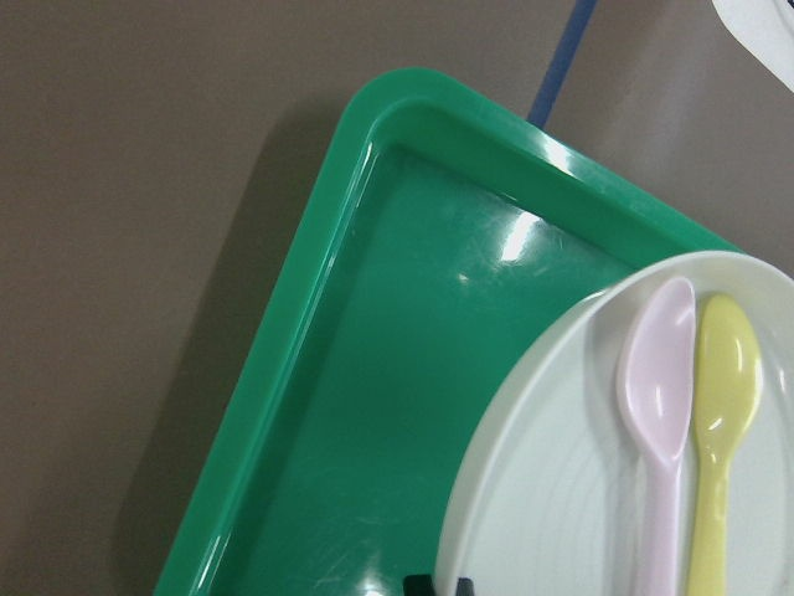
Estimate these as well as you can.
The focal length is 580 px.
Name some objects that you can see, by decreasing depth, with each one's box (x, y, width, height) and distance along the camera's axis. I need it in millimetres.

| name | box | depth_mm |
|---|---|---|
| white plate | [712, 0, 82, 91] | 334 |
| green tray | [156, 70, 577, 526] | 262 |
| yellow plastic spoon | [687, 294, 75, 302] | 204 |
| pink plastic spoon | [617, 277, 79, 319] | 193 |
| white plate | [434, 252, 360, 344] | 185 |

